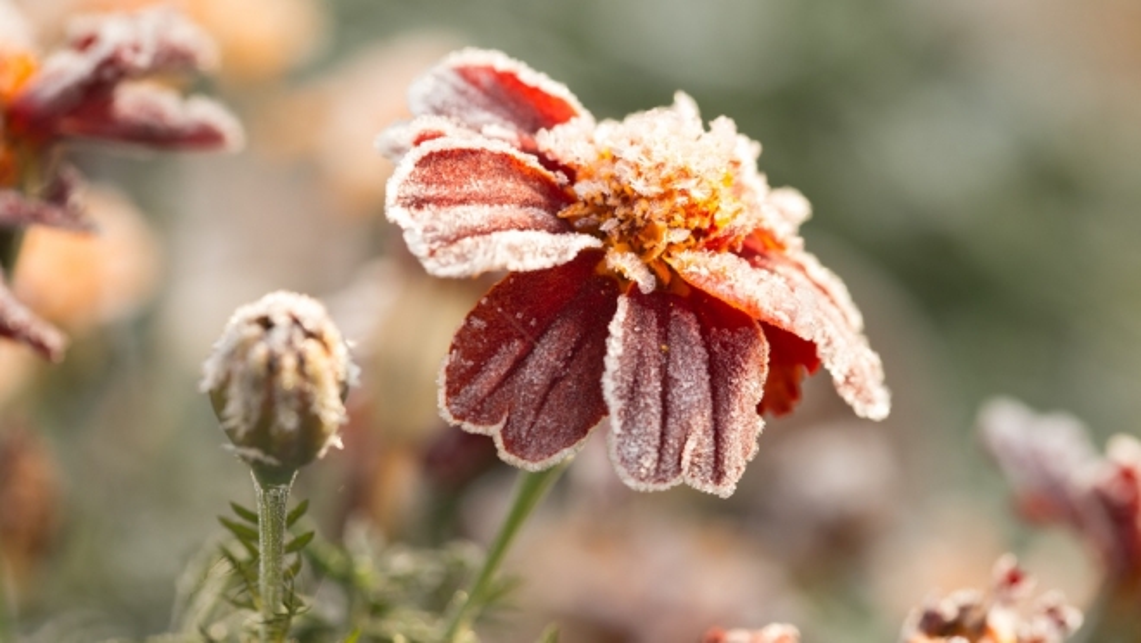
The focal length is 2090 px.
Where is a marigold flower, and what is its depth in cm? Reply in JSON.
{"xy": [618, 275], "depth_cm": 16.1}
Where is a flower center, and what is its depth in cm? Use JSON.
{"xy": [654, 185], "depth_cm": 16.3}
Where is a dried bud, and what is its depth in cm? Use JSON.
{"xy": [280, 382], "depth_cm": 14.4}
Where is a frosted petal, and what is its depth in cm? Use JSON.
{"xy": [533, 362], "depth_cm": 15.5}
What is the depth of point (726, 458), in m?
0.151
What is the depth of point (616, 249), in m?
0.160
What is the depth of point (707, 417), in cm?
15.3
